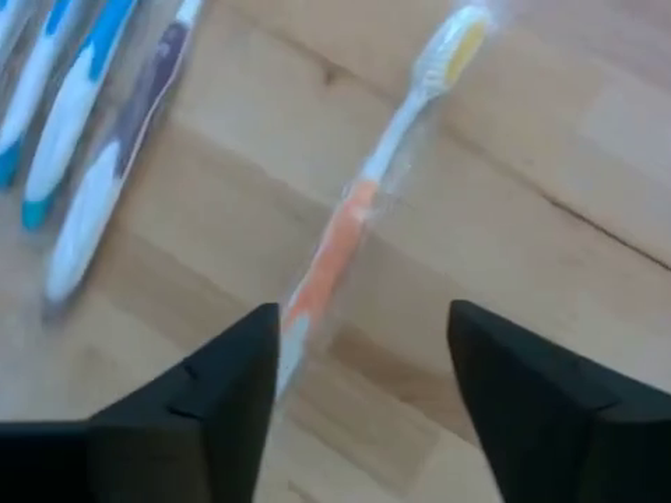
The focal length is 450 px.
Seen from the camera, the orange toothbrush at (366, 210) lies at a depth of 159mm.
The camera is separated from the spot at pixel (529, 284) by 153mm.
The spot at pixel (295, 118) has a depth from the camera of 165mm.
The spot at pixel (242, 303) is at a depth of 165mm.
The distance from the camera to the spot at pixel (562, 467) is 67mm.
